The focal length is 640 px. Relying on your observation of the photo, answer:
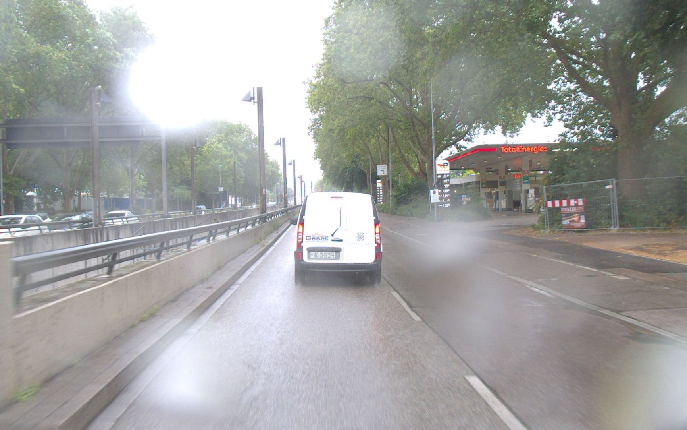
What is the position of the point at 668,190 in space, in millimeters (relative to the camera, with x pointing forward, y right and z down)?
(25460, 12864, -942)

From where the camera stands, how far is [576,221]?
26.2m

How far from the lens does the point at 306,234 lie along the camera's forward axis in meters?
12.0

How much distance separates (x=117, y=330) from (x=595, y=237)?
1908cm

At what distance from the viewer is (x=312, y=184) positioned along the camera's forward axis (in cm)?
1200

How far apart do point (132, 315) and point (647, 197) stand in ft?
79.2

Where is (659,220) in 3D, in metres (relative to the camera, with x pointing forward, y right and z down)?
(24.75, 12.14, 0.21)

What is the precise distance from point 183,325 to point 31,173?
58168 mm

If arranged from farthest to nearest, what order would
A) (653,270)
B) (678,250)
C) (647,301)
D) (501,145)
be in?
1. (501,145)
2. (678,250)
3. (653,270)
4. (647,301)

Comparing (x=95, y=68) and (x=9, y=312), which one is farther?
(x=95, y=68)

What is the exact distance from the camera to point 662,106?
2600 cm

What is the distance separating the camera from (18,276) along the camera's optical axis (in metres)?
4.44

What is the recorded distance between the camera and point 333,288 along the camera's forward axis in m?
12.1

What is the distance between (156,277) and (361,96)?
4965 centimetres

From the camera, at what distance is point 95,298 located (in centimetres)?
604

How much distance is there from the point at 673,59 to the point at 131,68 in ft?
122

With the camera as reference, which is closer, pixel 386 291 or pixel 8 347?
pixel 8 347

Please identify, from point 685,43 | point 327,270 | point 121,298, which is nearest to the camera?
point 121,298

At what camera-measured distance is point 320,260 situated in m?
12.0

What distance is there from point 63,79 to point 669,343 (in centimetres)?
4491

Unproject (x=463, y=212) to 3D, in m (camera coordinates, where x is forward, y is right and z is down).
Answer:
(44.14, 8.23, -0.19)

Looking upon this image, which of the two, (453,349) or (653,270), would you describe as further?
(653,270)

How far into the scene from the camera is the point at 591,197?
25.3 m
